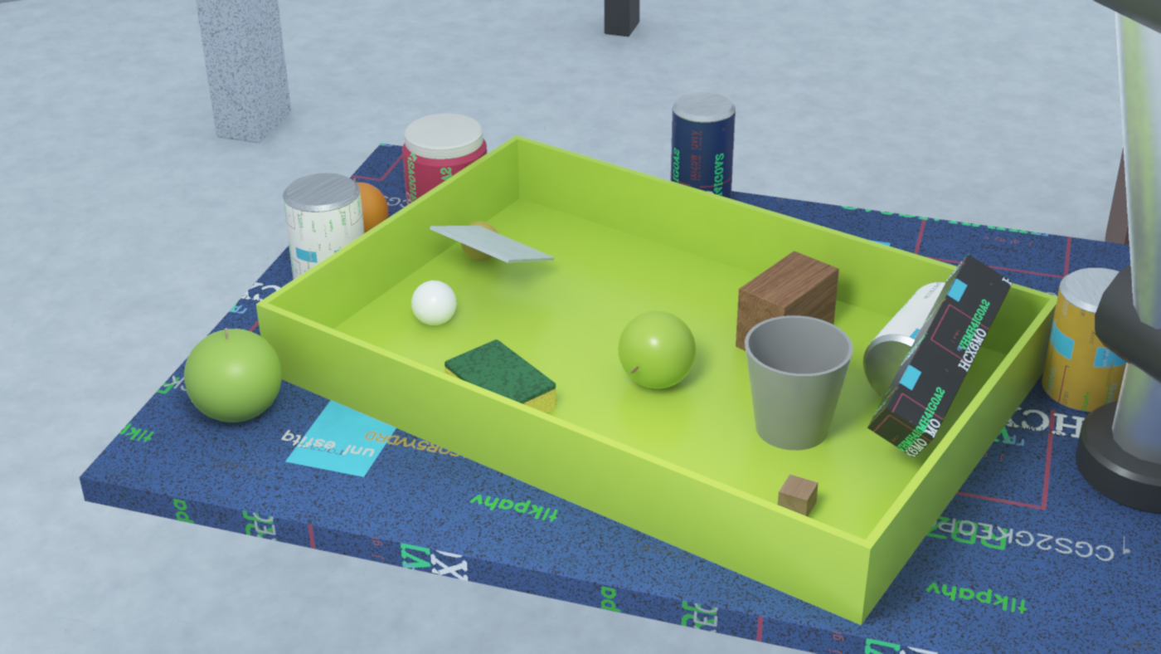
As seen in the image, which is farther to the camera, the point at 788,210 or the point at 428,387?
the point at 788,210

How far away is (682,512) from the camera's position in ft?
4.000

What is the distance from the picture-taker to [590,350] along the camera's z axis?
4.814 feet

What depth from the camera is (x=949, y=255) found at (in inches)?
63.42

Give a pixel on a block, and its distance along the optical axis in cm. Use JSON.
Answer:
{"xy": [788, 293], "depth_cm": 142.4}

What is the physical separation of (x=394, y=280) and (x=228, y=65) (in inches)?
87.90

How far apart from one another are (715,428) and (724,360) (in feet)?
0.344

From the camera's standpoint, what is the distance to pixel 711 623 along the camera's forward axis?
1.198m

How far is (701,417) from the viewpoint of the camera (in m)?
1.379

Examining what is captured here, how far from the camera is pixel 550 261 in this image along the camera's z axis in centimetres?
160.3

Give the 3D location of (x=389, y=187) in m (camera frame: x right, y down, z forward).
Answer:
(-0.213, -0.156, 1.744)

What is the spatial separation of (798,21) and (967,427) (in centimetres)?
320.4

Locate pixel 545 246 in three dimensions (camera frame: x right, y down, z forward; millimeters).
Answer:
(-37, -84, 1628)

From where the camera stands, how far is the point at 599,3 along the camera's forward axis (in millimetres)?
4432

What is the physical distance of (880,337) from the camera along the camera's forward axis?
4.477ft

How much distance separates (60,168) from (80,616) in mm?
1538

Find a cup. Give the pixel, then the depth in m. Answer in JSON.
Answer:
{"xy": [795, 397], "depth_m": 1.296}

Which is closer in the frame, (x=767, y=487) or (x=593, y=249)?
(x=767, y=487)
